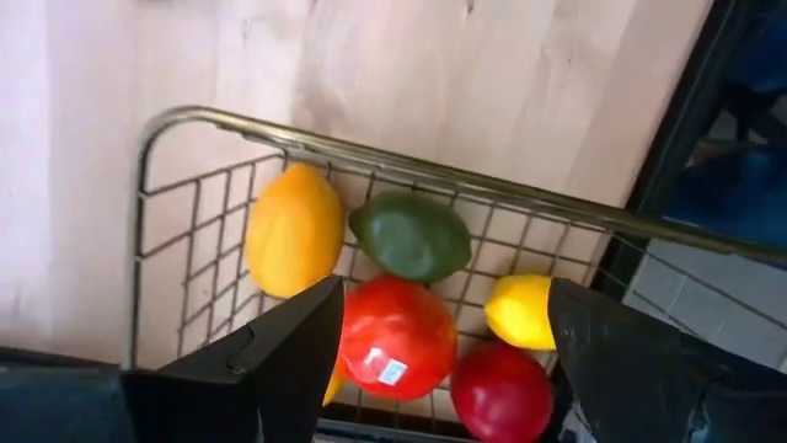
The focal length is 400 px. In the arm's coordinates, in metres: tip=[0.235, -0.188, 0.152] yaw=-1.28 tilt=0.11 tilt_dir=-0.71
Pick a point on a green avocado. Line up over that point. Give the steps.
Green avocado: at (411, 233)
Where the gripper would land: (395, 195)
Error right in the image ≈ 0.008 m
Error up in the image ≈ -0.019 m
Image right, in the arm's axes = (cos(yaw), sin(yaw)) = (cos(-1.28), sin(-1.28)) = (0.287, -0.958)
Image up, in the arm's axes = (-sin(yaw), cos(yaw)) = (0.958, 0.287)
Move = error right × image right + error up × image up = 0.008 × (0.287, -0.958) + (-0.019) × (0.958, 0.287) = (-0.016, -0.013) m
New position = tip + move = (0.235, -0.188) + (-0.016, -0.013) = (0.219, -0.201) m
Distance to move = √((-0.016)² + (-0.013)²) = 0.021 m
Lined up before moving (within 0.02 m)? 0.021 ≥ 0.02, so no
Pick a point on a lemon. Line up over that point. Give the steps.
Lemon: at (518, 318)
Where the gripper would land: (395, 195)
Error right in the image ≈ 0.076 m
Error up in the image ≈ -0.077 m
Image right, in the arm's axes = (cos(yaw), sin(yaw)) = (cos(-1.28), sin(-1.28)) = (0.287, -0.958)
Image up, in the arm's axes = (-sin(yaw), cos(yaw)) = (0.958, 0.287)
Move = error right × image right + error up × image up = 0.076 × (0.287, -0.958) + (-0.077) × (0.958, 0.287) = (-0.052, -0.095) m
New position = tip + move = (0.235, -0.188) + (-0.052, -0.095) = (0.183, -0.283) m
Distance to move = √((-0.052)² + (-0.095)²) = 0.108 m
Lined up before moving (within 0.02 m)? 0.108 ≥ 0.02, so no
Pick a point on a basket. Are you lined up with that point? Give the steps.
Basket: at (545, 233)
Where the gripper would land: (395, 195)
Error right in the image ≈ 0.111 m
Error up in the image ≈ -0.037 m
Image right, in the arm's axes = (cos(yaw), sin(yaw)) = (cos(-1.28), sin(-1.28)) = (0.287, -0.958)
Image up, in the arm's axes = (-sin(yaw), cos(yaw)) = (0.958, 0.287)
Move = error right × image right + error up × image up = 0.111 × (0.287, -0.958) + (-0.037) × (0.958, 0.287) = (-0.004, -0.117) m
New position = tip + move = (0.235, -0.188) + (-0.004, -0.117) = (0.231, -0.305) m
Distance to move = √((-0.004)² + (-0.117)²) = 0.117 m
Lined up (within 0.02 m)? 0.117 ≥ 0.02, so no
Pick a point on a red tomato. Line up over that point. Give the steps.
Red tomato: at (397, 345)
Where the gripper would land: (395, 195)
Error right in the image ≈ -0.002 m
Error up in the image ≈ -0.082 m
Image right, in the arm's axes = (cos(yaw), sin(yaw)) = (cos(-1.28), sin(-1.28)) = (0.287, -0.958)
Image up, in the arm's axes = (-sin(yaw), cos(yaw)) = (0.958, 0.287)
Move = error right × image right + error up × image up = -0.002 × (0.287, -0.958) + (-0.082) × (0.958, 0.287) = (-0.079, -0.022) m
New position = tip + move = (0.235, -0.188) + (-0.079, -0.022) = (0.156, -0.210) m
Distance to move = √((-0.079)² + (-0.022)²) = 0.082 m
Lined up before moving (within 0.02 m)? 0.082 ≥ 0.02, so no
